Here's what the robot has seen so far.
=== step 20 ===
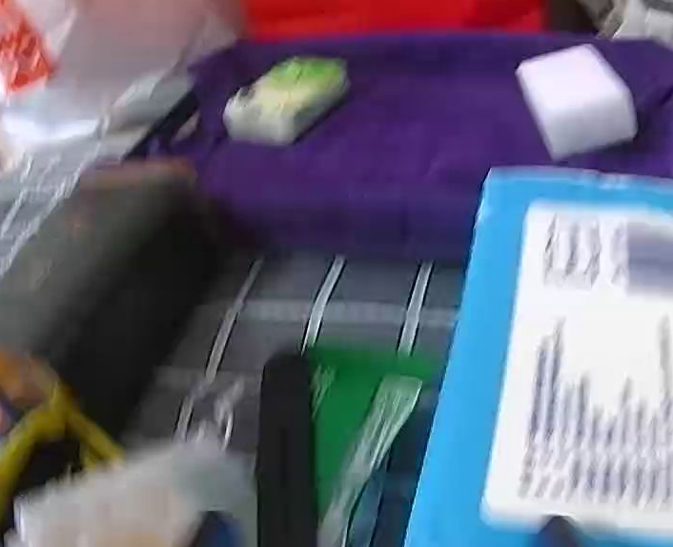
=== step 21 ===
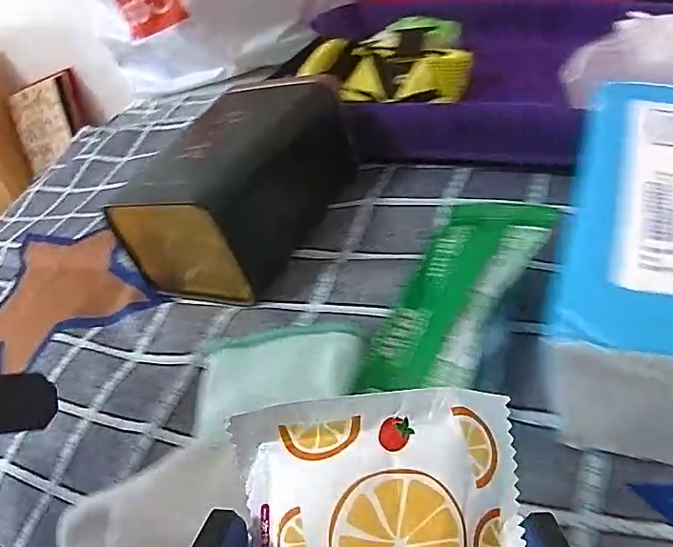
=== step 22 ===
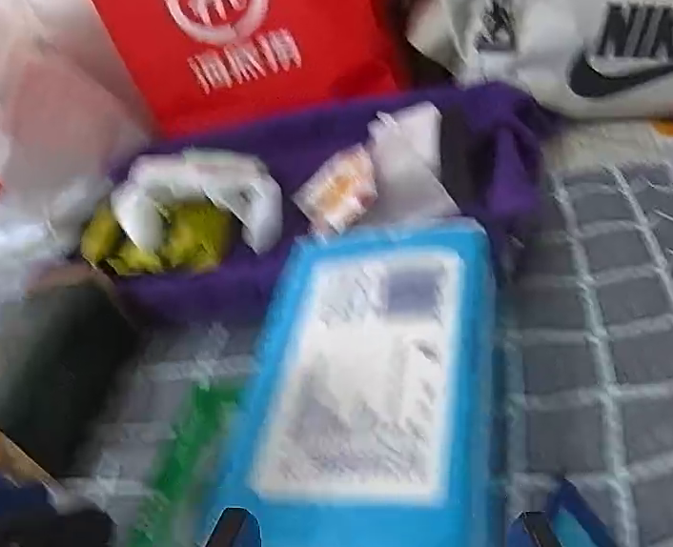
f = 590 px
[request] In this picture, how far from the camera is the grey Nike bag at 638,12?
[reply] Depth: 34.9 centimeters.
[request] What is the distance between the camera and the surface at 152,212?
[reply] 38.2 centimeters.
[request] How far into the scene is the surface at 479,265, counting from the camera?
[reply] 24.1 centimeters.
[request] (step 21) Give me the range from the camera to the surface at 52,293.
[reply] The camera is 34.9 centimeters from the surface at 52,293.
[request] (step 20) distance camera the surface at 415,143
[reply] Somewhere near 34.4 centimeters.
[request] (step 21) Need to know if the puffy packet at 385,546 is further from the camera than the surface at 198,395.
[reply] no
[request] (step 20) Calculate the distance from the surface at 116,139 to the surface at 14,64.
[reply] Roughly 11.5 centimeters in a straight line.
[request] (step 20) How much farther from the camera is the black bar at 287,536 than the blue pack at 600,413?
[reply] My estimate is 3.1 centimeters.
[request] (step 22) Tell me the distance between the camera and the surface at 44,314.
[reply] Looks like 32.0 centimeters.
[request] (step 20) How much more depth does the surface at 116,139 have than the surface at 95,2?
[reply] About 8.4 centimeters further away.
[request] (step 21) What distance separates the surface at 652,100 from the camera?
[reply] That's 21.4 centimeters.
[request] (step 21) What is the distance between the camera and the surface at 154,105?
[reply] Somewhere near 54.6 centimeters.
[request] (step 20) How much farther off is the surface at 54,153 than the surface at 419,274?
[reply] That's about 21.6 centimeters.
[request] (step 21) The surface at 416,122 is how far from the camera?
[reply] It's 30.9 centimeters away.
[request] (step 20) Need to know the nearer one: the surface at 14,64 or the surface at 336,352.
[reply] The closer one is the surface at 336,352.
